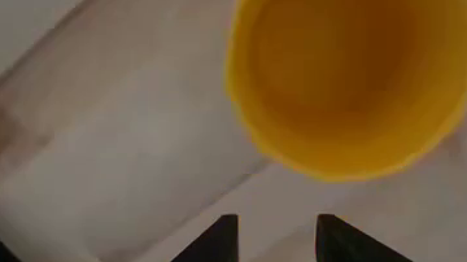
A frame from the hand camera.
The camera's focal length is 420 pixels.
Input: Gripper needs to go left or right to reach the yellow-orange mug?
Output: right
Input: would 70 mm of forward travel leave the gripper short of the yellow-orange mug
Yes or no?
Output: Yes
